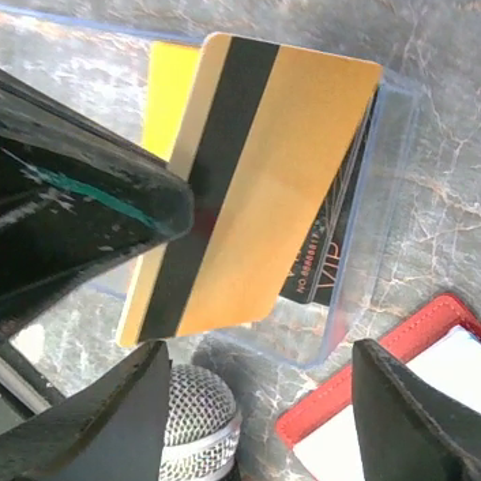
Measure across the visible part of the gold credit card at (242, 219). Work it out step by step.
True size: about 8.0 cm
Edge pixels: (210, 328), (295, 48)
Size in the image = sqrt((295 - 210)^2 + (328 - 48)^2) = 293 px
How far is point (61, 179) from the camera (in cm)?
10.5
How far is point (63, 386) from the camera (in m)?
0.33
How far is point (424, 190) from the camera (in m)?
0.22
